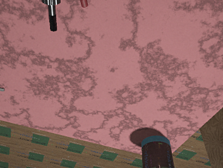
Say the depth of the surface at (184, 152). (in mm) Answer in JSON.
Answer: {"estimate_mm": 2091}
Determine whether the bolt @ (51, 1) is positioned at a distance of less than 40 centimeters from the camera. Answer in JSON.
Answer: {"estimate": true}
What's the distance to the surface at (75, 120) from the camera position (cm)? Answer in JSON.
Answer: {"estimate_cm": 45}
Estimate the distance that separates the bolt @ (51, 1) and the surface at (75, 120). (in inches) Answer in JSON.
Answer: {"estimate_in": 11}
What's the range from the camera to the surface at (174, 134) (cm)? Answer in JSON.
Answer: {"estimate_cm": 46}
